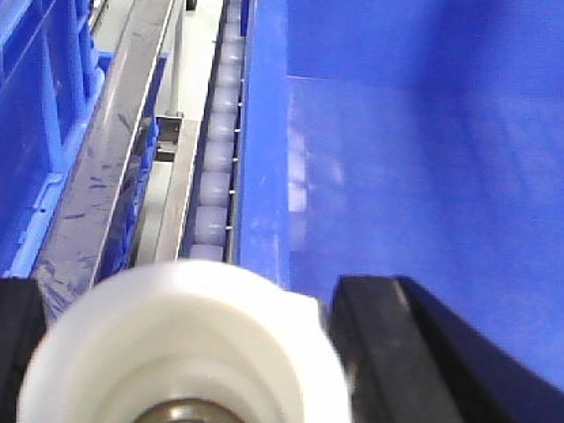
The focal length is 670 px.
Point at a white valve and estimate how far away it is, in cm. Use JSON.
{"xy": [158, 354], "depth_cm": 10.3}
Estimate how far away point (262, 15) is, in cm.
32.8
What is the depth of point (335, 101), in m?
0.535
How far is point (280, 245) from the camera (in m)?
0.219
